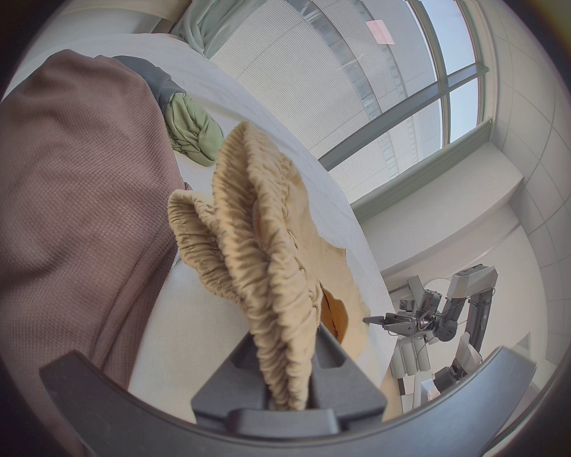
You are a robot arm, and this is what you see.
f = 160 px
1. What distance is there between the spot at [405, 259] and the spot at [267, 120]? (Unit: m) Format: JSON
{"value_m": 2.07}
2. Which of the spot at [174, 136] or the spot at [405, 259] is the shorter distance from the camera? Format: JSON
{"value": "spot at [174, 136]"}
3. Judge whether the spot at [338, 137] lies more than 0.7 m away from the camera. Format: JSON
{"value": true}
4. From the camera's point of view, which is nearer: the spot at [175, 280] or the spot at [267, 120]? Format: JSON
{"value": "spot at [175, 280]"}
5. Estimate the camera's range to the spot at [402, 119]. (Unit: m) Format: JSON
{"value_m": 1.02}
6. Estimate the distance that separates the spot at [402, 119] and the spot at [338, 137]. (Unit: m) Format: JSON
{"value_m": 0.65}
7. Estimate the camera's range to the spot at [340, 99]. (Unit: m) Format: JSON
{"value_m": 1.00}
